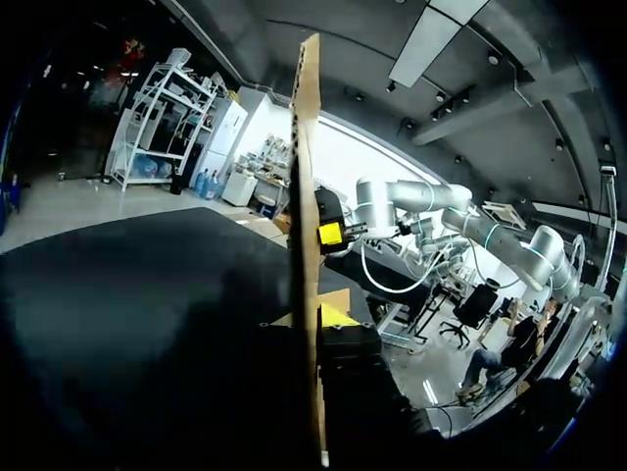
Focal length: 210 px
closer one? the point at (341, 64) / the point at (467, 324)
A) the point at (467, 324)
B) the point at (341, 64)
A
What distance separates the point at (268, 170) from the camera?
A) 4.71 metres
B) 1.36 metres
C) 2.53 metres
A
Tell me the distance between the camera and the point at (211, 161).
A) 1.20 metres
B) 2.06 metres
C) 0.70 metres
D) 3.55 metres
D
